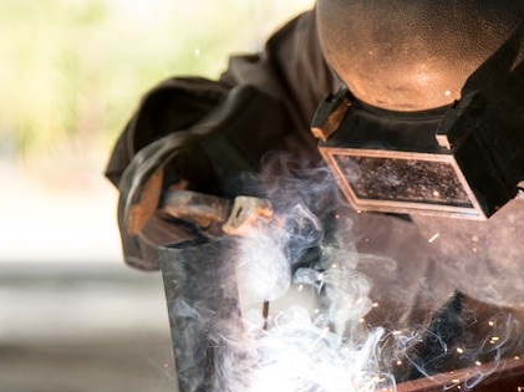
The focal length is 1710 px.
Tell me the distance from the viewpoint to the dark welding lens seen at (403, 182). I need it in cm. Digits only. 122.0
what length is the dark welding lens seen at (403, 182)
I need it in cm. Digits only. 10.8
